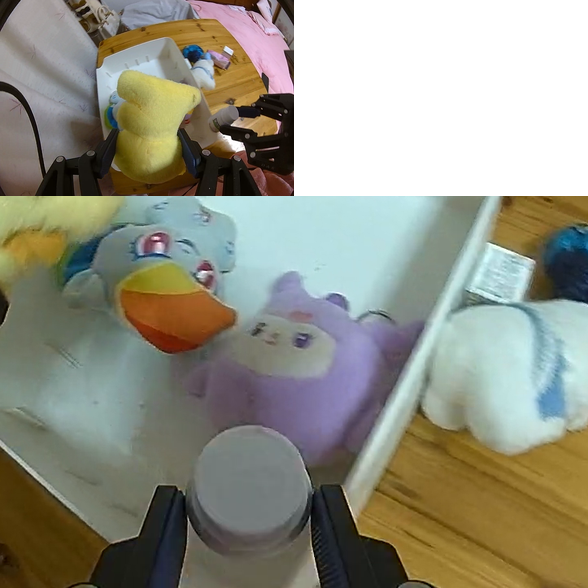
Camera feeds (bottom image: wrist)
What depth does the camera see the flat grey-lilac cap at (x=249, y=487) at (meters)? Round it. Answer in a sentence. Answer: It's 0.11 metres away.
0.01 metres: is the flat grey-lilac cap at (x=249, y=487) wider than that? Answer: yes
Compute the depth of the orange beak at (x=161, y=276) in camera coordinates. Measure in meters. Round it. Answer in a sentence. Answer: It's 0.27 metres away.
